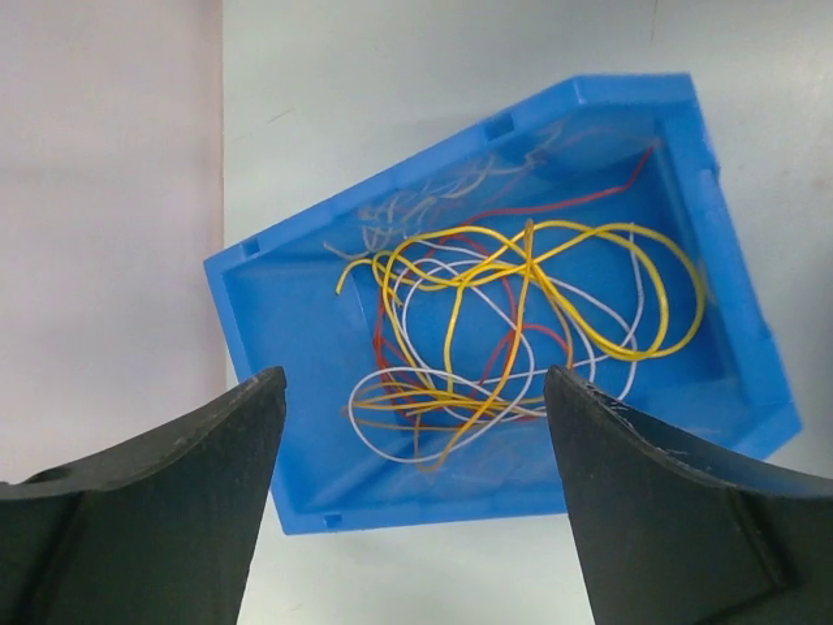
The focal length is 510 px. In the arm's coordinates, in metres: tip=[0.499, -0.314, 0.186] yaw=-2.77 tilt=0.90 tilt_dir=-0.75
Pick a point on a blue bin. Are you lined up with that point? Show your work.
Blue bin: at (577, 139)
Going straight down, the gripper lands at: (554, 321)
Offset right in the image ≈ 0.025 m
Offset up in the image ≈ 0.084 m
Image right, in the arm's axes = (cos(yaw), sin(yaw)) = (cos(-2.77), sin(-2.77)) = (-0.932, -0.363)
Image up, in the arm's axes = (-sin(yaw), cos(yaw)) = (0.363, -0.932)
Move = offset right * image right + offset up * image up = 0.025 * (-0.932, -0.363) + 0.084 * (0.363, -0.932) = (0.007, -0.087) m
New position = tip + move = (0.499, -0.314) + (0.007, -0.087) = (0.506, -0.401) m
Distance to move = sqrt(0.007^2 + (-0.087)^2) = 0.087 m
Lined up (within 0.02 m)? 0.087 >= 0.02, so no
